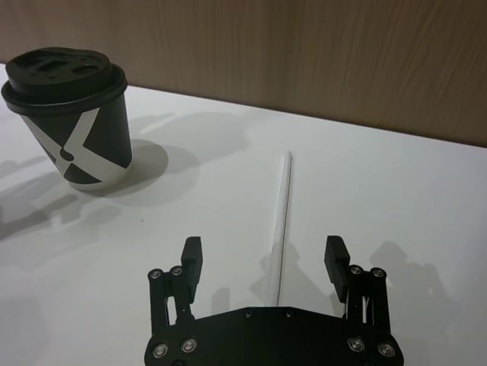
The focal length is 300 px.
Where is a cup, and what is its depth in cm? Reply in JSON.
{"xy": [74, 122], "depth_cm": 22.3}
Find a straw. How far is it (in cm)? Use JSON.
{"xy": [283, 207], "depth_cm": 27.5}
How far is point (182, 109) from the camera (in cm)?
40.1
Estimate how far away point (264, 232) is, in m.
0.255
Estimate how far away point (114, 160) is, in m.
0.272
